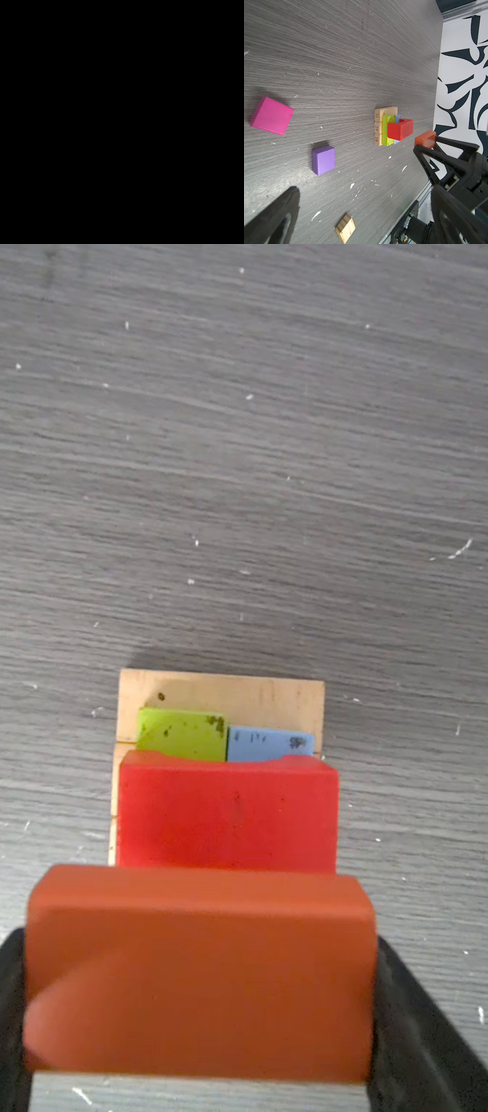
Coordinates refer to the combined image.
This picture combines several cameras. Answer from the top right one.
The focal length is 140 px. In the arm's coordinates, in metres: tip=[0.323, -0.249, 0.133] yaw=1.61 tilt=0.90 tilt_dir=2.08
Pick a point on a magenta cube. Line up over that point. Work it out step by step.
Magenta cube: at (271, 116)
Where the gripper would land: (292, 153)
Error right in the picture ≈ -0.024 m
Error up in the picture ≈ 0.047 m
Picture right, in the arm's axes = (cos(yaw), sin(yaw)) = (cos(1.61), sin(1.61)) = (-0.039, 0.999)
Picture up, in the arm's axes = (-sin(yaw), cos(yaw)) = (-0.999, -0.039)
Move = error right · picture right + error up · picture up = -0.024 · (-0.039, 0.999) + 0.047 · (-0.999, -0.039) = (-0.046, -0.026) m
Goal = tip + move = (0.323, -0.249) + (-0.046, -0.026) = (0.277, -0.275) m
Distance to move = √((-0.046)² + (-0.026)²) = 0.053 m
Lined up already (within 0.02 m)? 0.053 ≥ 0.02, so no
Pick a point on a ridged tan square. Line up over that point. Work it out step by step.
Ridged tan square: at (345, 229)
Where the gripper would land: (292, 153)
Error right in the picture ≈ 0.078 m
Error up in the picture ≈ -0.148 m
Picture right, in the arm's axes = (cos(yaw), sin(yaw)) = (cos(1.61), sin(1.61)) = (-0.039, 0.999)
Picture up, in the arm's axes = (-sin(yaw), cos(yaw)) = (-0.999, -0.039)
Move = error right · picture right + error up · picture up = 0.078 · (-0.039, 0.999) + (-0.148) · (-0.999, -0.039) = (0.145, 0.084) m
Goal = tip + move = (0.323, -0.249) + (0.145, 0.084) = (0.468, -0.165) m
Distance to move = √(0.145² + 0.084²) = 0.168 m
Lined up already (within 0.02 m)? 0.168 ≥ 0.02, so no
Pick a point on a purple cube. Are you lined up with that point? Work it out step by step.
Purple cube: at (323, 159)
Where the gripper would land: (292, 153)
Error right in the picture ≈ 0.035 m
Error up in the picture ≈ -0.013 m
Picture right, in the arm's axes = (cos(yaw), sin(yaw)) = (cos(1.61), sin(1.61)) = (-0.039, 0.999)
Picture up, in the arm's axes = (-sin(yaw), cos(yaw)) = (-0.999, -0.039)
Move = error right · picture right + error up · picture up = 0.035 · (-0.039, 0.999) + (-0.013) · (-0.999, -0.039) = (0.012, 0.035) m
Goal = tip + move = (0.323, -0.249) + (0.012, 0.035) = (0.335, -0.214) m
Distance to move = √(0.012² + 0.035²) = 0.037 m
Lined up (within 0.02 m)? 0.037 ≥ 0.02, so no
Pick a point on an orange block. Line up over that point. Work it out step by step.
Orange block: at (425, 140)
Where the gripper would land: (292, 153)
Error right in the picture ≈ 0.172 m
Error up in the picture ≈ 0.000 m
Picture right, in the arm's axes = (cos(yaw), sin(yaw)) = (cos(1.61), sin(1.61)) = (-0.039, 0.999)
Picture up, in the arm's axes = (-sin(yaw), cos(yaw)) = (-0.999, -0.039)
Move = error right · picture right + error up · picture up = 0.172 · (-0.039, 0.999) + 0.000 · (-0.999, -0.039) = (-0.007, 0.172) m
Goal = tip + move = (0.323, -0.249) + (-0.007, 0.172) = (0.316, -0.077) m
Distance to move = √((-0.007)² + 0.172²) = 0.172 m
Lined up already (within 0.02 m)? 0.172 ≥ 0.02, so no
